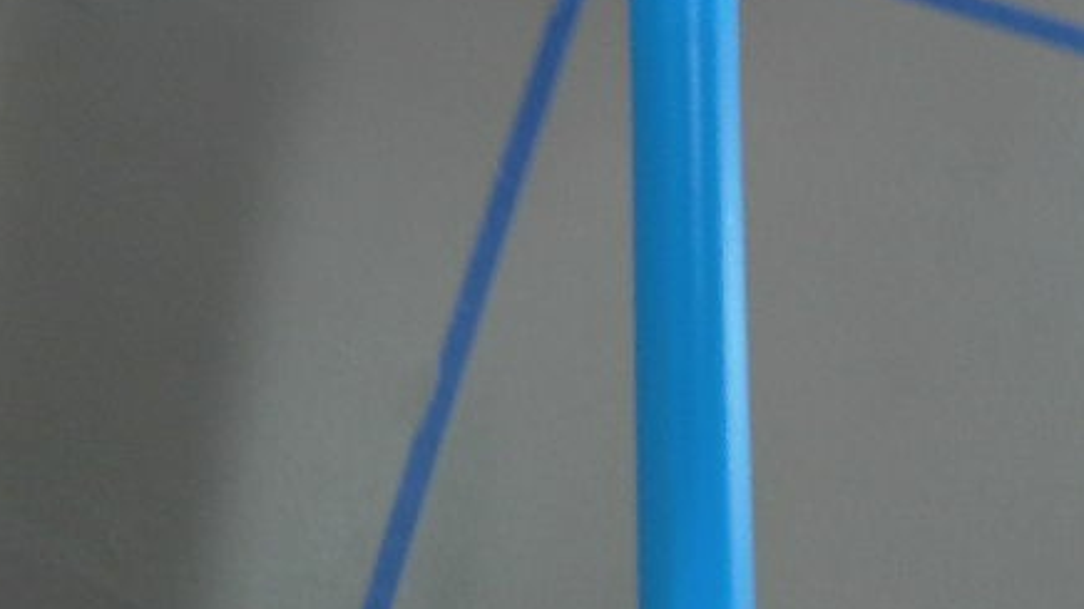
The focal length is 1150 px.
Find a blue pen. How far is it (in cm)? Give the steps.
Location: (689, 329)
Opposite edges: (635, 363), (746, 359)
Size in pixels = √((746 − 635)² + (363 − 359)²) = 111 px
Physical size ≈ 1.4 cm
Distance = focal length × physical size ÷ size in pixels = 1150 × 1.4 ÷ 111 = 14.5 cm
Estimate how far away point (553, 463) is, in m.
0.42
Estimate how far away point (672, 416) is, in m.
0.14
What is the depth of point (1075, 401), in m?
0.44
